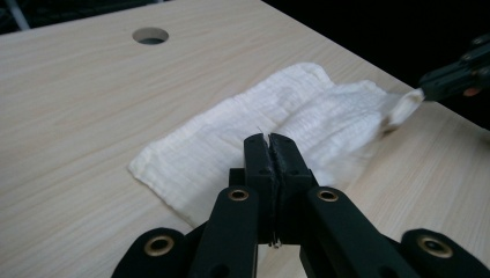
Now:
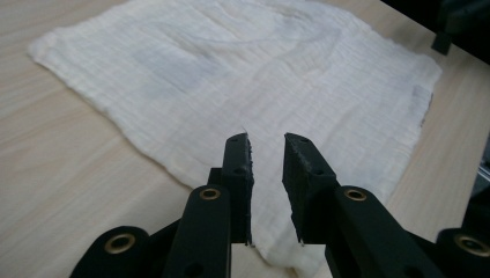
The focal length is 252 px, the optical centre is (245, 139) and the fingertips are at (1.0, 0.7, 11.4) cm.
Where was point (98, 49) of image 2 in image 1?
[185, 160]
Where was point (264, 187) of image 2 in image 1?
out of view
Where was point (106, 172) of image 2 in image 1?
out of view
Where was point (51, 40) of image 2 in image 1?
[147, 156]
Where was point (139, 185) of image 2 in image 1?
out of view
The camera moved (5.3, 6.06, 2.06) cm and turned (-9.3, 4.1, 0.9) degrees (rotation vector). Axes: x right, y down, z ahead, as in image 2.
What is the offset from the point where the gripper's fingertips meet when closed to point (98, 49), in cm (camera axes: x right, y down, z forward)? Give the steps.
In image 1: (185, 160)
Lens distortion: small
With the camera's turn undone = (185, 160) rotated by (9.3, -4.1, -0.9) degrees = (166, 120)
Disparity in y = 120 - 49 = 71 px
Pixels from centre = 120 - 139 = -19 px
Depth = (focal length * move down - pixels from centre * move ahead) / disparity = (252 * 6.06 - (-19) * 2.06) / 71 = (1527.12 - (-39.14)) / 71 = 1566.26 / 71 = 22.1 cm
Right of the camera ~ -13.0 cm
Down from the camera ~ -8.0 cm
Offset = (right, down, depth) - fingertips = (-13.0, -8.0, 22.1) - (1.0, 0.7, 11.4) = (-14.0, -8.7, 10.7) cm
Would the fingertips close on that exact spot? no
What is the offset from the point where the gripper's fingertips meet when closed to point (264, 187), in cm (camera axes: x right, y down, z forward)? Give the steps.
In image 1: out of view, so can't triangulate
Depth ~ 17.9 cm
Right of the camera = (x - centre x) * depth / focal length = (264 - 245) * 17.9 / 252 = 1.3 cm
Down from the camera = (y - centre y) * depth / focal length = (187 - 139) * 17.9 / 252 = 3.4 cm
Offset = (right, down, depth) - fingertips = (1.3, 3.4, 17.9) - (1.0, 0.7, 11.4) = (0.3, 2.7, 6.5) cm
Would the fingertips close on that exact spot? no
